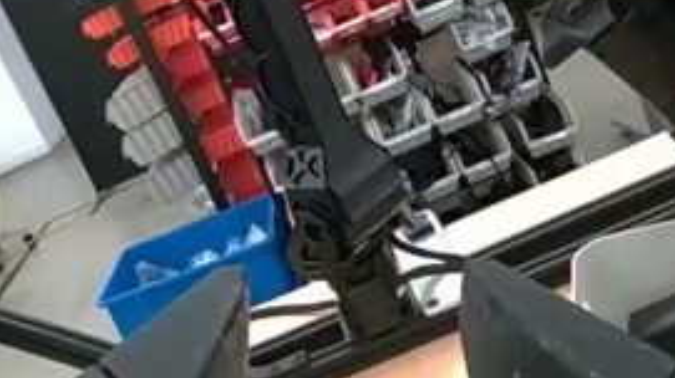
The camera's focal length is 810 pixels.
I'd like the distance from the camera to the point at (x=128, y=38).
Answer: 2.624 meters.
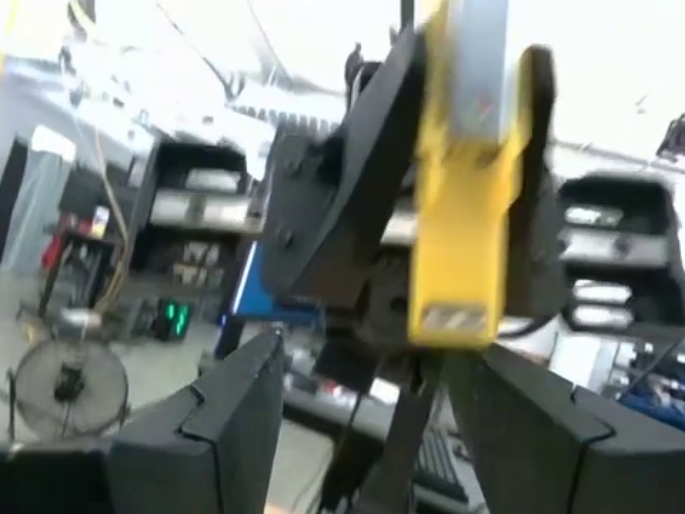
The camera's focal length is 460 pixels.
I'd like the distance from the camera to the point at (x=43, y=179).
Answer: 4.886 meters.
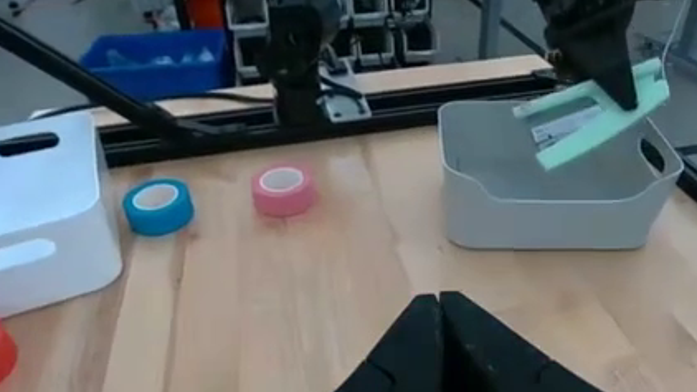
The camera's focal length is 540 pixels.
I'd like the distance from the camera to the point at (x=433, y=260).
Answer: 0.461 meters.
